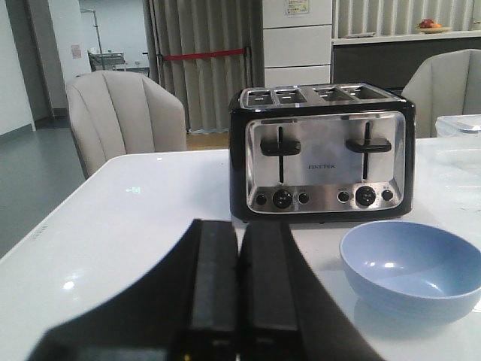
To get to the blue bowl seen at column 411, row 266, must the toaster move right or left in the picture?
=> Right
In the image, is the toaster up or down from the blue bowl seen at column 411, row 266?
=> Up
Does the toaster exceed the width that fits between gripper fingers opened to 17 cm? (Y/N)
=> Y
